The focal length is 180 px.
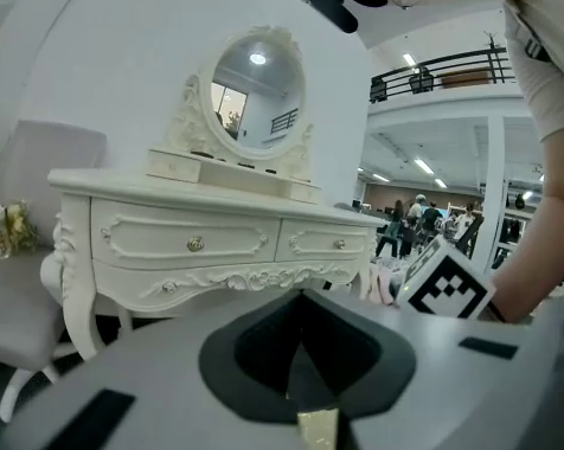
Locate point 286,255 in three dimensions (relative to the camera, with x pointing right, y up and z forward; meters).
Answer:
(0.011, -0.082, 0.484)

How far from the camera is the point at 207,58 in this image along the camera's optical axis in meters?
0.524

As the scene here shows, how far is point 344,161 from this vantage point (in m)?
1.045

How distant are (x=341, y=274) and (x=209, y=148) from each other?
685mm

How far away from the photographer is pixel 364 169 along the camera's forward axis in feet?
15.472

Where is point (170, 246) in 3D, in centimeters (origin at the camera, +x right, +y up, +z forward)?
(-20.8, -4.5, 31.1)

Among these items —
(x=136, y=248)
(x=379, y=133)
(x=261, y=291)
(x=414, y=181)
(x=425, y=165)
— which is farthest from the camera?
(x=414, y=181)

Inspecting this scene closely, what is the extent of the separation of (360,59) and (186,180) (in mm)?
1450

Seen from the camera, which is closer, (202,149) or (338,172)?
(202,149)

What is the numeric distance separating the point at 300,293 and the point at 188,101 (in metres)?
0.776

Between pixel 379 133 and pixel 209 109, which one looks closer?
pixel 209 109

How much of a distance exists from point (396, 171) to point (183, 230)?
229.13 inches

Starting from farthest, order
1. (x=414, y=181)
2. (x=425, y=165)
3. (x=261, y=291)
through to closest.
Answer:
(x=414, y=181) > (x=425, y=165) > (x=261, y=291)

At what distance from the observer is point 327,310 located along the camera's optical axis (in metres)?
0.088

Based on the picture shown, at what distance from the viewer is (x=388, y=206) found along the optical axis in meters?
5.264

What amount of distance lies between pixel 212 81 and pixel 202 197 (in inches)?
24.24

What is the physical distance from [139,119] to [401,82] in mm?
4130

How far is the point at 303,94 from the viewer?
76.9 centimetres

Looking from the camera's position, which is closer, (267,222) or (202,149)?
(267,222)

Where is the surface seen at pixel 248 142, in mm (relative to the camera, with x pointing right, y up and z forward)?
(-158, 371, 754)

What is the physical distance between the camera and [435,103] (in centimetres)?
175.1

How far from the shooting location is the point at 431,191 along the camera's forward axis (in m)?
4.848

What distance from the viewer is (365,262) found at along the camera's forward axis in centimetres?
69.1
